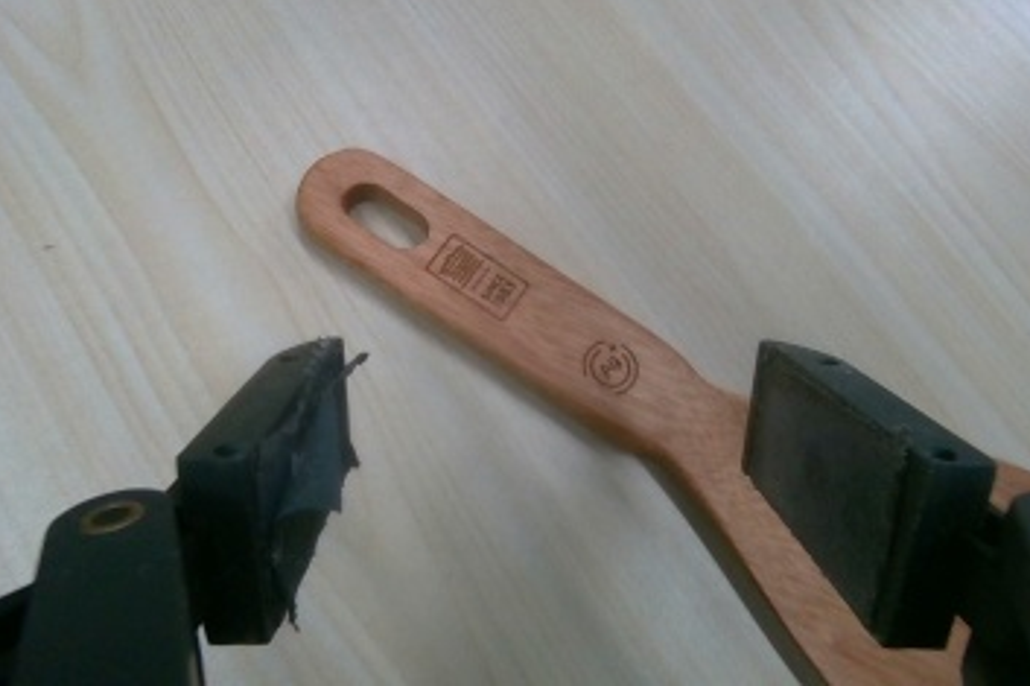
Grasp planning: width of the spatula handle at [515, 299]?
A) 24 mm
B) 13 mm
A

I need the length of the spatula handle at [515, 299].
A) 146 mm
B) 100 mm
B

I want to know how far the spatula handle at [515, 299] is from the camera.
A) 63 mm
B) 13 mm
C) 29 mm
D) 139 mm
D

